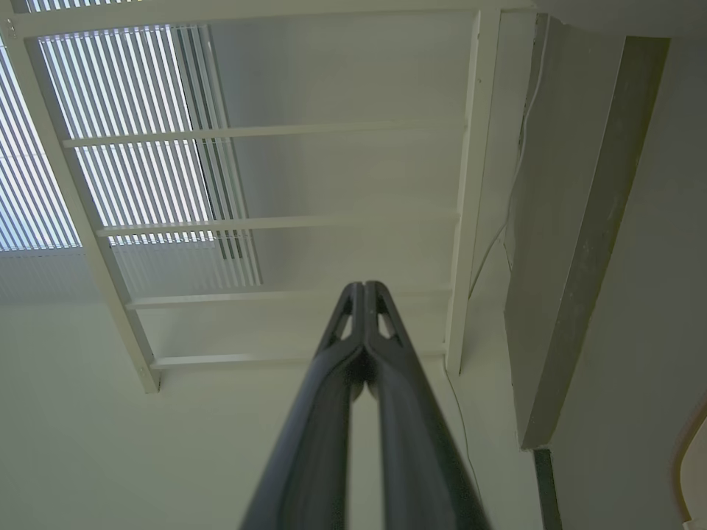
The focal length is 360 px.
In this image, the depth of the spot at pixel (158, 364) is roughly 38.9 in.
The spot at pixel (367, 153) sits 37.5 in from the camera.
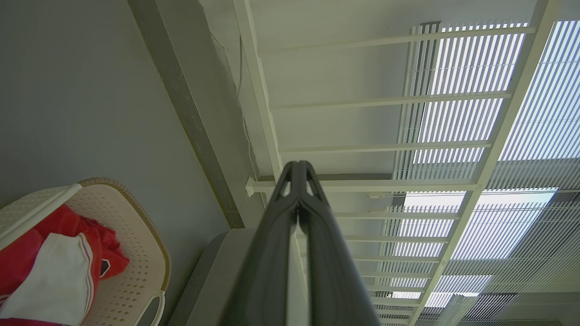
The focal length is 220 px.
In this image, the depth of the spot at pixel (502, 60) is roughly 28.7 in.
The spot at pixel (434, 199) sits 40.8 in from the camera.
